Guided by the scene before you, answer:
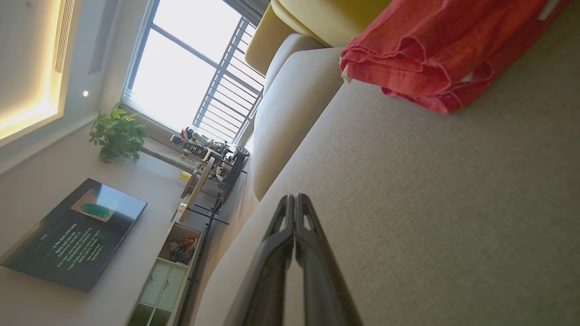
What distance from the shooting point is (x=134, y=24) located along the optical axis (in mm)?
2870

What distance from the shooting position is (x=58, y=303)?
1841mm

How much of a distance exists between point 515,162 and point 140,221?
130.41 inches

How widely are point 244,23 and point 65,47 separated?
6.456 ft

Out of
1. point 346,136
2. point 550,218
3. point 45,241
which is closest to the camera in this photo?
point 550,218

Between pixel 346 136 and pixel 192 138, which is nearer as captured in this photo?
pixel 346 136

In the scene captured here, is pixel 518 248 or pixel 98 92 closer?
pixel 518 248

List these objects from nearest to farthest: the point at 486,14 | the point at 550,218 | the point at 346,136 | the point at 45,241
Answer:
the point at 550,218 → the point at 486,14 → the point at 346,136 → the point at 45,241

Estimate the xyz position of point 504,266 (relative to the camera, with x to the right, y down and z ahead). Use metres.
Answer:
(0.112, 0.054, 0.116)

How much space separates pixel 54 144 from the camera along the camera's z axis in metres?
2.777

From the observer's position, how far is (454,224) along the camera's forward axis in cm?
14.3

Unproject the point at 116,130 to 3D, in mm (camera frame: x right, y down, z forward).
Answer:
(-2407, -455, 3169)

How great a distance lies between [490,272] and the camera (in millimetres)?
120

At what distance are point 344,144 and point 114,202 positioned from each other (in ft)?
10.530

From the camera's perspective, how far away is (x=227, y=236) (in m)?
2.126

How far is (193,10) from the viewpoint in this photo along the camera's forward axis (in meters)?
3.009

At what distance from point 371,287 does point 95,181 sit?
350.8 cm

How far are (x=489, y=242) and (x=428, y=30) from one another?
144mm

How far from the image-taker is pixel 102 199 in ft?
8.541

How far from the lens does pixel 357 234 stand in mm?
207

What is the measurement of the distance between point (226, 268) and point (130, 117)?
11.761 feet

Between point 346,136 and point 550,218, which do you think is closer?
point 550,218

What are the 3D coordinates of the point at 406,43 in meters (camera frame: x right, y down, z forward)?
(0.091, -0.093, 0.176)
